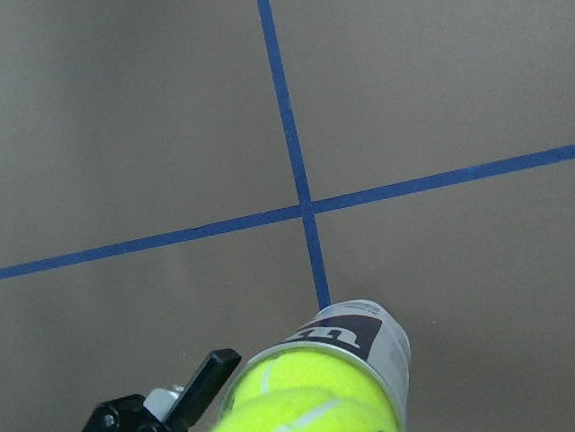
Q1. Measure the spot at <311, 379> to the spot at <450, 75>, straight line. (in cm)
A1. They're about 29.6 cm apart.

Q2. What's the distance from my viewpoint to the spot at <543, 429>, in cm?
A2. About 38.0 cm from the camera.

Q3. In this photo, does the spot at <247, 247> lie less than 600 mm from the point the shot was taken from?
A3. yep

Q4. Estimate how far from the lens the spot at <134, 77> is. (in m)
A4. Around 0.467 m.

